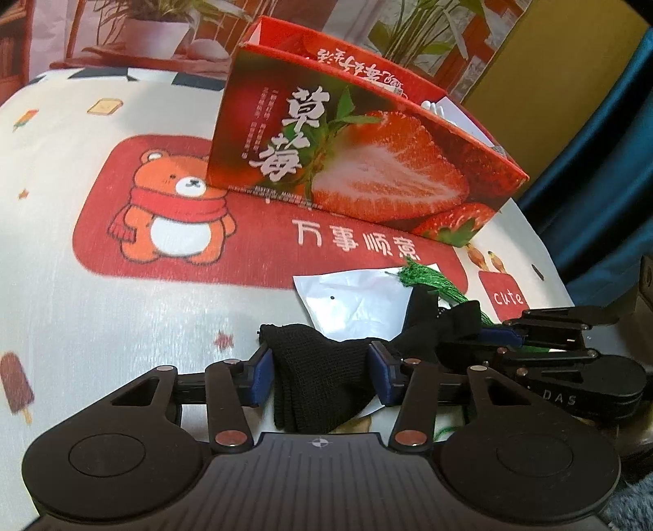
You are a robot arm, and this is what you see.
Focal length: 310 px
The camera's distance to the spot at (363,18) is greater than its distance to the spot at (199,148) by 17cm.
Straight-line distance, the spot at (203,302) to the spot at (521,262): 47cm.
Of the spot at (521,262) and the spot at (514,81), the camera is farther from the spot at (514,81).
